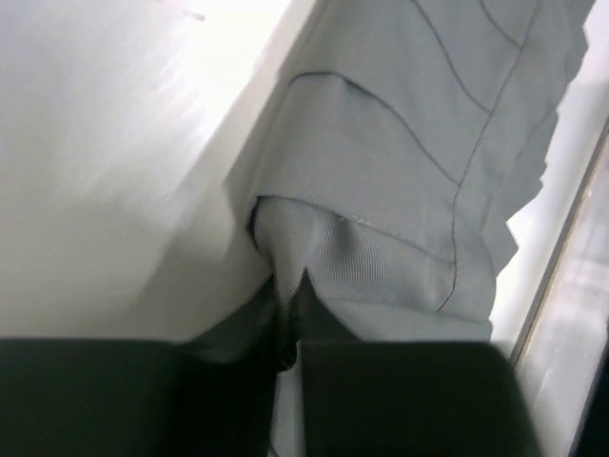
(1) Compared with the spot at column 225, row 115, is the spot at column 507, row 100 closer to the camera?
Solution: No
(2) How far is it from the spot at column 554, row 394 over to the spot at column 507, row 100? Use m. A rough figure will do. Leave out the unit.
Solution: 0.50
(3) Along the viewing direction, how far away is the spot at column 386, row 165? Use m. A rough figure will do. Leave out the unit.
Solution: 0.16
(4) What's the range from the camera to the spot at column 208, row 129? Use m. A rough figure will do. Leave out the unit.
Solution: 0.12
(5) What distance separates the spot at column 349, row 364 from the camera? Use m. A rough figure will do. Leave out the unit.
Solution: 0.03
(6) What's the length of the vector from the spot at column 349, row 364 to the spot at column 386, row 165? Use m. A rough figure will do. Leave out the unit.
Solution: 0.14
